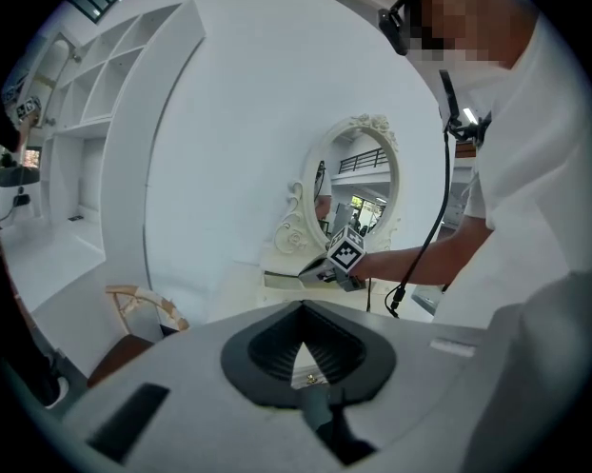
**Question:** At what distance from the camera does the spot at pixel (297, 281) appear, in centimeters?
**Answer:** 57.0 cm.

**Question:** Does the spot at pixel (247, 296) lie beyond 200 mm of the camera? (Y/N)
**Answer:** Y.

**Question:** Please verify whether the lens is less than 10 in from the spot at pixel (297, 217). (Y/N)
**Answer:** N.

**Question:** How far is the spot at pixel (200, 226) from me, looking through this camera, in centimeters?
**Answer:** 61.4 cm.

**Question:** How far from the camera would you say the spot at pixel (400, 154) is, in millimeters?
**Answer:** 664 mm.

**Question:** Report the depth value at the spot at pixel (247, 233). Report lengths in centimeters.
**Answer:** 65.9 cm.

